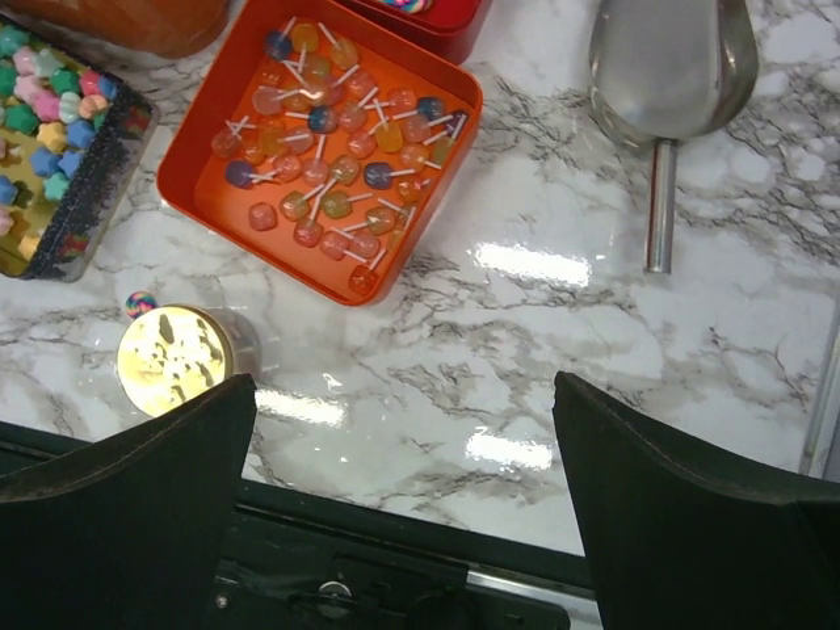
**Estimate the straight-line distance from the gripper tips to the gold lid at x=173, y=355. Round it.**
About 28cm.

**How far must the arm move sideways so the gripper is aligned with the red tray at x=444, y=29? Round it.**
2cm right.

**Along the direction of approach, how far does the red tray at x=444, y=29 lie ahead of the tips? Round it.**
About 31cm.

